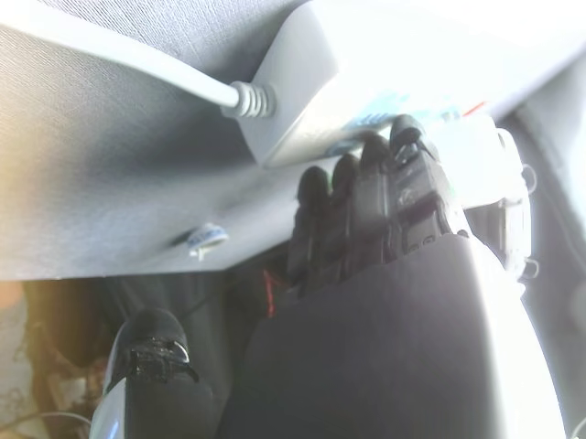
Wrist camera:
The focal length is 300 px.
> Given the point at x=553, y=224 and the point at x=90, y=237, return the one closer to the camera.
point at x=90, y=237
> Which of the point at x=161, y=157 or the point at x=245, y=58 is the shorter distance from the camera?
point at x=245, y=58
> What is the distance between the camera and the point at x=109, y=102 in centimetres?
10.5
> Order the point at x=125, y=202 and the point at x=569, y=292 by distance to the camera: which is closest?
point at x=125, y=202
> how far is it the point at x=90, y=237 to the point at x=125, y=202
[centimetres]
5.0
